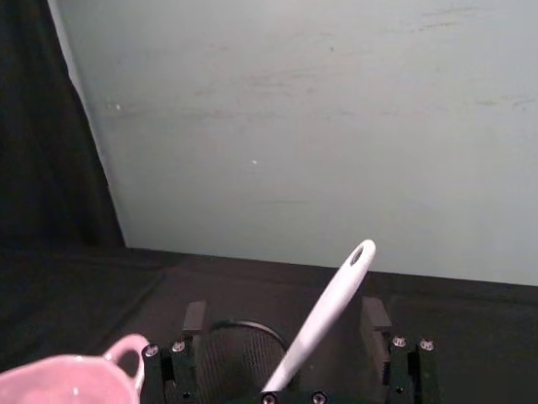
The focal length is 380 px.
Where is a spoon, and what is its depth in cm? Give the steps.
Location: (322, 317)
Edges: (311, 311), (332, 325)
Size in pixels = √((332 − 311)² + (325 − 311)²) = 25 px
Real size ≈ 1.3 cm
Distance from the camera = focal length × real size ÷ size in pixels = 380 × 1.3 ÷ 25 = 19.8 cm
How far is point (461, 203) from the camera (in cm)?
68.9
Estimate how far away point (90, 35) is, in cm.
84.7
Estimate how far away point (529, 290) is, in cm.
39.0
